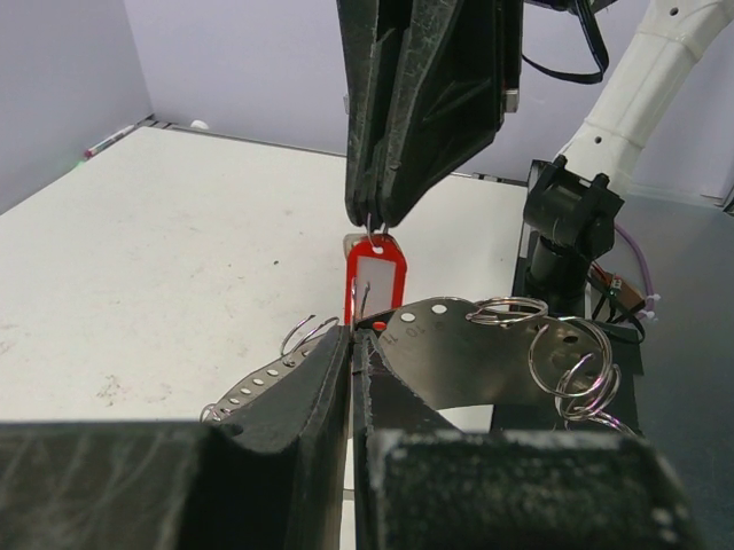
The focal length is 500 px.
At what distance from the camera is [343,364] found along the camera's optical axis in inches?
4.68

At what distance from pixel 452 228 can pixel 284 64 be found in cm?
42.1

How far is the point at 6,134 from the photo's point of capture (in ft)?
2.371

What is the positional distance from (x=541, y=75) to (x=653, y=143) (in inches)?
7.70

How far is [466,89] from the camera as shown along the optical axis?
7.54 inches

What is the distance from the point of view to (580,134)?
18.85 inches

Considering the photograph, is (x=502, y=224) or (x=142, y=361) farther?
(x=502, y=224)

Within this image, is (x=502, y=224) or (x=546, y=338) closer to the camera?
(x=546, y=338)

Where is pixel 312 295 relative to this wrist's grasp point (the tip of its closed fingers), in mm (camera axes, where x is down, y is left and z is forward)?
(5, 59, 428)

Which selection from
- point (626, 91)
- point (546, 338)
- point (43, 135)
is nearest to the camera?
point (546, 338)

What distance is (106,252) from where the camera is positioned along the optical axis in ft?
2.083

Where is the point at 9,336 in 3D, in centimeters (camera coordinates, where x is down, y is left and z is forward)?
(6.5, 37.9, 52.2)

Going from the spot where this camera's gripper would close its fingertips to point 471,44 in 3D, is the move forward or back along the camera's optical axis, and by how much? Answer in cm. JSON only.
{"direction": "forward", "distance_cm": 3.9}

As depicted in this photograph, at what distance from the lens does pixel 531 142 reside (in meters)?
0.793

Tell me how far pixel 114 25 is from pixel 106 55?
0.053 meters

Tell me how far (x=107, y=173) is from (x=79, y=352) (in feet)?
1.289

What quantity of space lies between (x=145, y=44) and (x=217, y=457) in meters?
1.050

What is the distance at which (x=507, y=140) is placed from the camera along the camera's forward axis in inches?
31.60

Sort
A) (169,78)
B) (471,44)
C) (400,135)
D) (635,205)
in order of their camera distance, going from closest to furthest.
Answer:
1. (400,135)
2. (471,44)
3. (635,205)
4. (169,78)

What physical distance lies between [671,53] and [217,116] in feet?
2.520

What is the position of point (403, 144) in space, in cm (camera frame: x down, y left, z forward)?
(-4.3, -1.2, 16.3)

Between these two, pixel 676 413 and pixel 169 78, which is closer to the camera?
pixel 676 413

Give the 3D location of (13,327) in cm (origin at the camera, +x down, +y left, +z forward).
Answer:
(5.6, 38.2, 53.2)

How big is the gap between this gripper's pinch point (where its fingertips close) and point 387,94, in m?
0.087

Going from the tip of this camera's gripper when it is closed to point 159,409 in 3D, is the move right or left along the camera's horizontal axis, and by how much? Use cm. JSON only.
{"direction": "left", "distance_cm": 18.6}

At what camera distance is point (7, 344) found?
51.3cm

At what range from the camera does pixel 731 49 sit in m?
0.636
